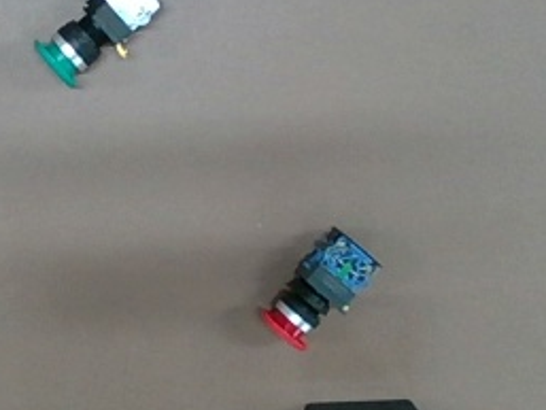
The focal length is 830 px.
how far away is point column 260, row 126 from the camera in this shot
Roughly is fine.
54 cm
Estimate how far from the lens point column 90, row 355 is. Roughly is fine.
55 cm
Tell me the distance from the camera to point column 60, row 151. Roughly is fine.
52 cm
Estimate the camera's range to point column 166, row 18. Roughly is fine.
51 cm
What distance separates point column 79, row 364 from the camera? Roughly is fine.
55 cm
